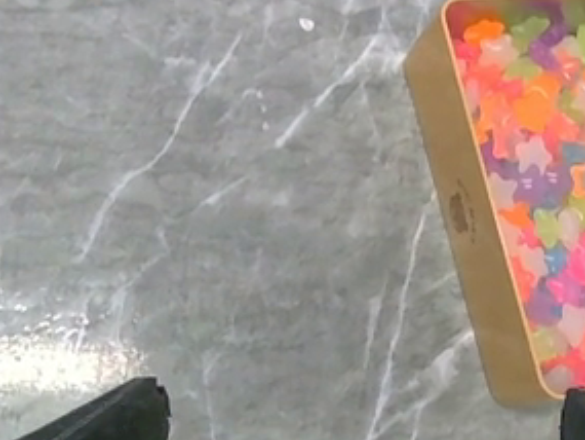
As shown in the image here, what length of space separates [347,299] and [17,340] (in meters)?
0.14

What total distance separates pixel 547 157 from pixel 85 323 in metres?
0.23

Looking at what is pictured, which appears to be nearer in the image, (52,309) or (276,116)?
(52,309)

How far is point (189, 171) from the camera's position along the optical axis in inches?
14.74

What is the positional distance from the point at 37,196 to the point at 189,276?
7.1 centimetres

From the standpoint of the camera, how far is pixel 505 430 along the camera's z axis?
1.223 ft

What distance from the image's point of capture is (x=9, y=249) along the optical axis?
0.35m

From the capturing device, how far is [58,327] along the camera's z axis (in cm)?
34.3

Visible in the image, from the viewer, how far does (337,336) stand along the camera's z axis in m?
0.37

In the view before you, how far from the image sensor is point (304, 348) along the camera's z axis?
1.191 ft

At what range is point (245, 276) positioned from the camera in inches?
14.43

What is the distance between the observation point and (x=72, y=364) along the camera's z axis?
13.39 inches

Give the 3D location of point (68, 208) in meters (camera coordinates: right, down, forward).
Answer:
(-0.094, -0.004, 0.358)

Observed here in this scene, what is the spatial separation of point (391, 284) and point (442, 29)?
4.70 inches

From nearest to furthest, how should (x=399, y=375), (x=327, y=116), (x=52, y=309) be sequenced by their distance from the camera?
(x=52, y=309) < (x=399, y=375) < (x=327, y=116)

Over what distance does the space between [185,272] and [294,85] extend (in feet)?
0.35

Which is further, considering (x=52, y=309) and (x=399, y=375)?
(x=399, y=375)

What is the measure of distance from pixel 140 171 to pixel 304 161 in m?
0.07

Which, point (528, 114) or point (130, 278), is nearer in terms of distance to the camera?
point (130, 278)

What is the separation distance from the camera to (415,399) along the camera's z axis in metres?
0.37

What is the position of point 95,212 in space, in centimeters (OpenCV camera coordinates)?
(-8.3, -0.2, 36.0)

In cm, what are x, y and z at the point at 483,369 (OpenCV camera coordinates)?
(9.3, 7.2, 37.9)

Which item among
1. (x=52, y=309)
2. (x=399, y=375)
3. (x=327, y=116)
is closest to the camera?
(x=52, y=309)
